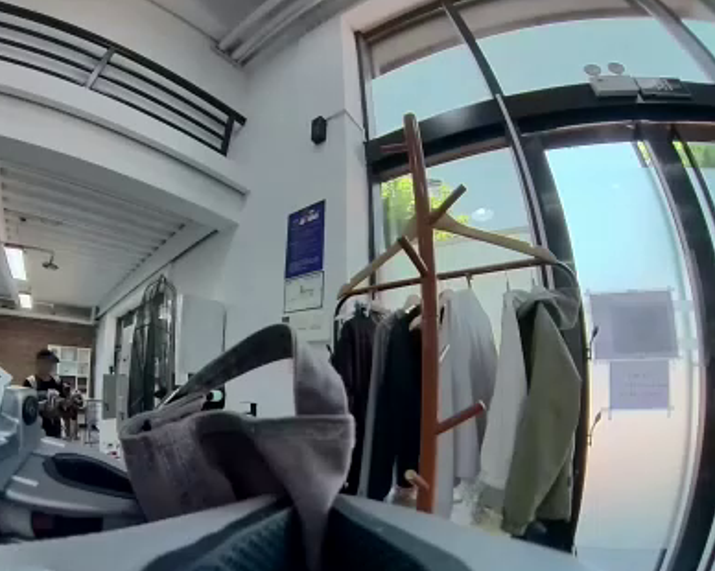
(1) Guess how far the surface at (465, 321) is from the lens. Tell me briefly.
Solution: About 0.902 m from the camera.
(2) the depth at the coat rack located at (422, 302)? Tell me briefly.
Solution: It's about 0.499 m away.
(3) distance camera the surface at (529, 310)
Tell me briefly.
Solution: 0.755 m from the camera.
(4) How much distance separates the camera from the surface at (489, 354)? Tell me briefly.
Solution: Approximately 0.982 m.
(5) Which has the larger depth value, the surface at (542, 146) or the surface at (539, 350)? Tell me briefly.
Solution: The surface at (542, 146) is deeper.
